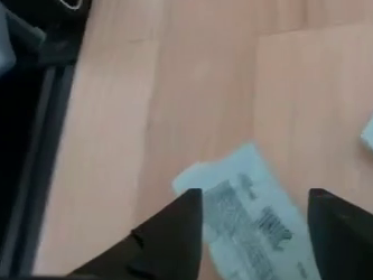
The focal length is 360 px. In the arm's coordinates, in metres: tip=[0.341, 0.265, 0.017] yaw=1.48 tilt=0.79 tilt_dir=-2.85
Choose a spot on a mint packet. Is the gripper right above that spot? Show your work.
Mint packet: pixel (253, 222)
Where the gripper would land: (269, 212)
Gap right in the picture ≈ -0.006 m
Gap up in the picture ≈ -0.004 m
Picture right, in the arm's axes = (cos(yaw), sin(yaw)) = (cos(1.48), sin(1.48)) = (0.091, 0.996)
Picture up, in the arm's axes = (-sin(yaw), cos(yaw)) = (-0.996, 0.091)
Move = gap right · picture right + gap up · picture up = -0.006 · (0.091, 0.996) + (-0.004) · (-0.996, 0.091) = (0.003, -0.006) m
Target = tip + move = (0.341, 0.265) + (0.003, -0.006) = (0.344, 0.259) m
Length of the move = √(0.003² + (-0.006)²) = 0.007 m
Lined up (within 0.02 m)? 0.007 < 0.02, so yes
